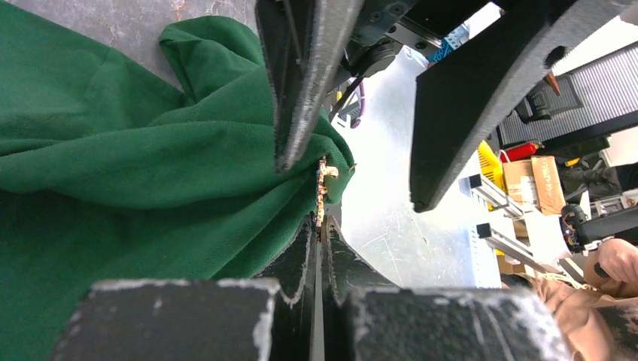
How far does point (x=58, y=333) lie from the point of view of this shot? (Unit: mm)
Approximately 180 millimetres.
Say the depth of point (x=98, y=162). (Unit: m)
It's roughly 0.172 metres from the lens.
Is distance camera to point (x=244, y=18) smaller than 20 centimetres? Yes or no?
no
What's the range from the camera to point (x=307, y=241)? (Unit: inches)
Roughly 4.3 inches.
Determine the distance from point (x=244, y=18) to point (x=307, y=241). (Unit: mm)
358 millimetres or so.
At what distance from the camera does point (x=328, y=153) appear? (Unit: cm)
It's about 14.2 centimetres away.
